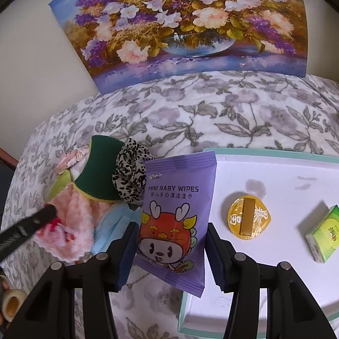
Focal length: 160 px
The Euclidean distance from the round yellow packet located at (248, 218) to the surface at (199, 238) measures 9.5 cm.
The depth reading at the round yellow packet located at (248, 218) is 15.8 cm.
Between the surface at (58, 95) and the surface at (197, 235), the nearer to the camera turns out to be the surface at (197, 235).
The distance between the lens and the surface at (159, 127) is 28.6 cm.
